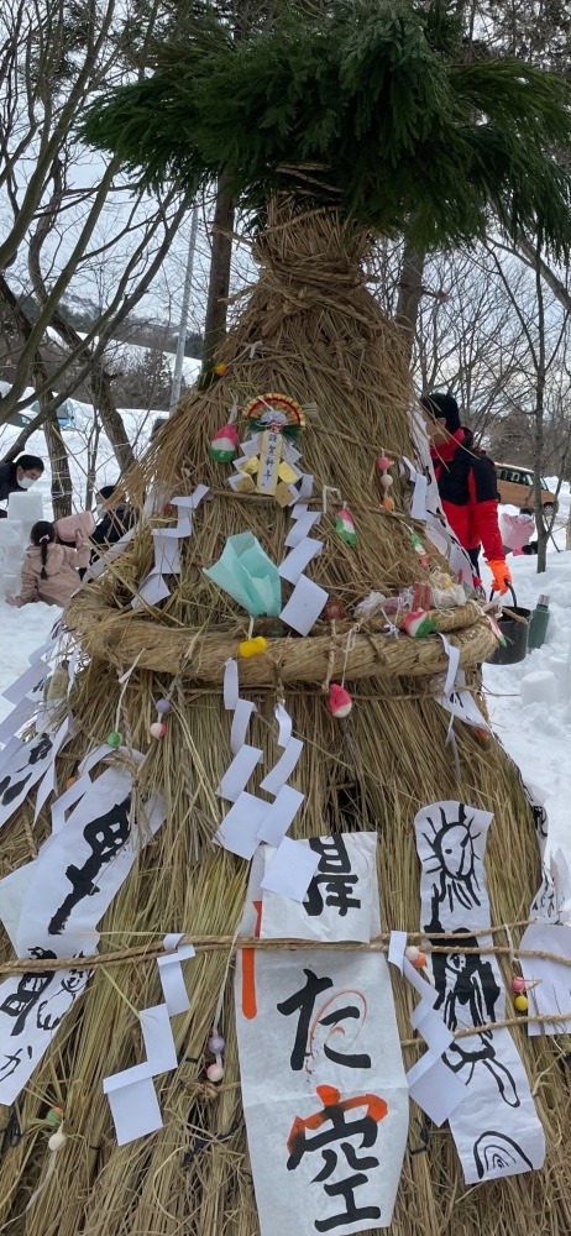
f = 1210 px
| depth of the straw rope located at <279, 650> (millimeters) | 2511 |
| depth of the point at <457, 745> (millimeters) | 2745 |
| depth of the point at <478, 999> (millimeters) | 2534 |
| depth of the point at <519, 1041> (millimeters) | 2561 |
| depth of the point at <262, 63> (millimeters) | 2509 |
